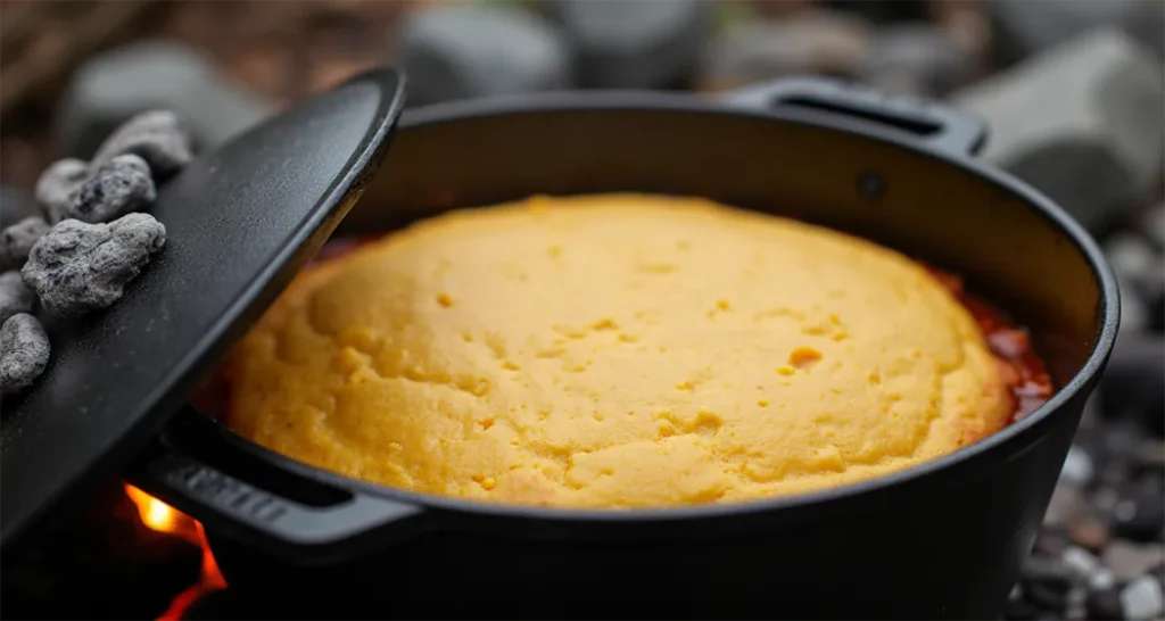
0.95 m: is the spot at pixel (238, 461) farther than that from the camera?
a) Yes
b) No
b) No

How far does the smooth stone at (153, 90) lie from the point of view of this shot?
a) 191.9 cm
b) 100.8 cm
b) 100.8 cm

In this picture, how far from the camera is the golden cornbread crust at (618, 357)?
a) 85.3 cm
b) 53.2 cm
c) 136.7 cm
b) 53.2 cm

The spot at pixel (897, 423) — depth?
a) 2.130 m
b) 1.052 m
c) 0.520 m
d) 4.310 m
c) 0.520 m

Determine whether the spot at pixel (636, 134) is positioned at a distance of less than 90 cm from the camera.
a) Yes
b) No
a) Yes

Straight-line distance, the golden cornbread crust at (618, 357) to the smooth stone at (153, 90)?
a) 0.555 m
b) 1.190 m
a) 0.555 m

